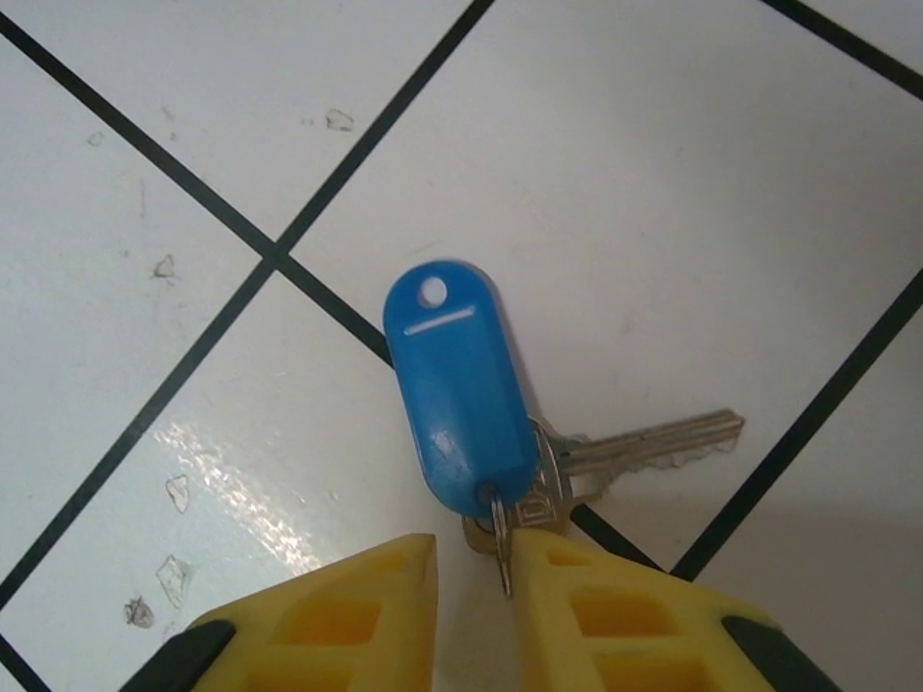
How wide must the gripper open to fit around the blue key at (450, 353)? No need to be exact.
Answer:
~21mm
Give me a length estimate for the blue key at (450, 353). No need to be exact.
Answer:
~45mm
